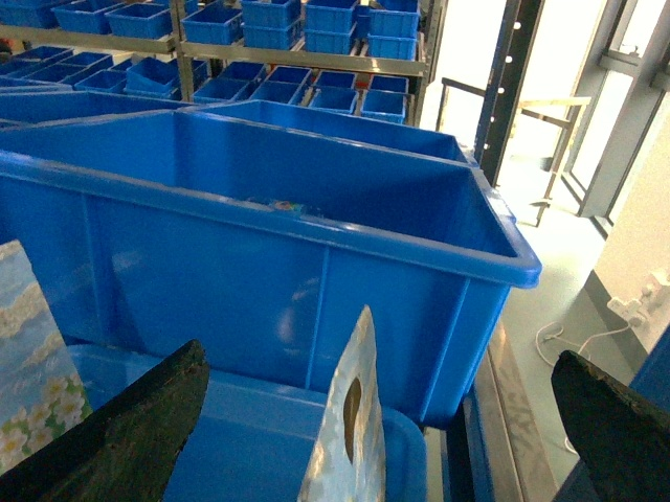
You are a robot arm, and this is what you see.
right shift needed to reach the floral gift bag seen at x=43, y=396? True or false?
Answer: false
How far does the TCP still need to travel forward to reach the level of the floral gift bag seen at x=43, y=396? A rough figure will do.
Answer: 11 centimeters
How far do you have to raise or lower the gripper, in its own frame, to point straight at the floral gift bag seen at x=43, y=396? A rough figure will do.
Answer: 14 centimeters down
